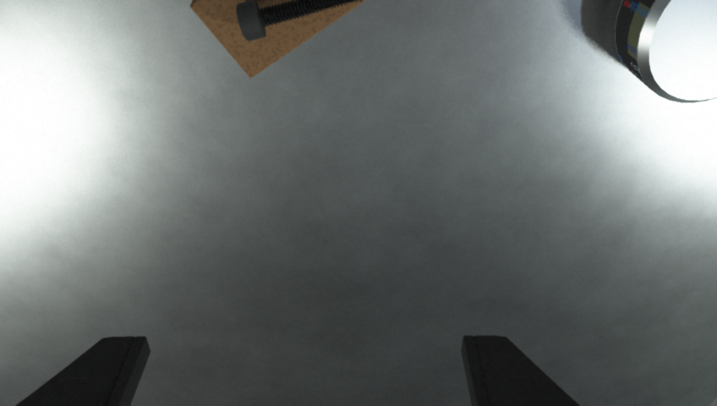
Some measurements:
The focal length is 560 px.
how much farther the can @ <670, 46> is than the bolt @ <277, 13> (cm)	6
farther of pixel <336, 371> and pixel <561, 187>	pixel <336, 371>
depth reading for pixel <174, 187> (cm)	36
